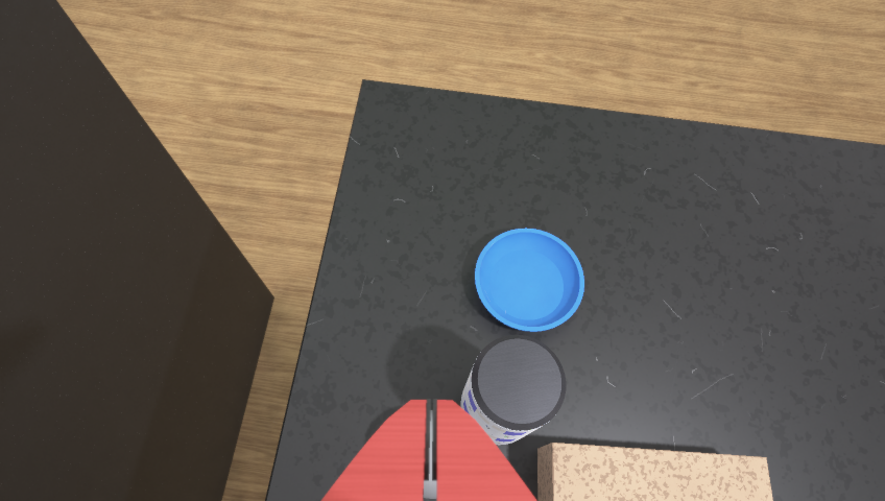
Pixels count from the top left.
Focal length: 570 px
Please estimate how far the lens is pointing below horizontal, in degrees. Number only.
66
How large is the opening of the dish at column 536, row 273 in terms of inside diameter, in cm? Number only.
9.4
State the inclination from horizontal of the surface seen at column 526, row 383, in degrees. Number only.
0
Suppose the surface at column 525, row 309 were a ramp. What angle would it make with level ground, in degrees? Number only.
0
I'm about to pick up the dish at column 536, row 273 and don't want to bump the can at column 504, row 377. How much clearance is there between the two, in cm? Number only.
3.3
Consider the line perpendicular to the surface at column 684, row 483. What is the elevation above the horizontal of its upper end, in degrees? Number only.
90
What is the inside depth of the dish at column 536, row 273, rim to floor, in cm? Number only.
1.7
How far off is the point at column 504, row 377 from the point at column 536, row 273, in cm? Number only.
17.6
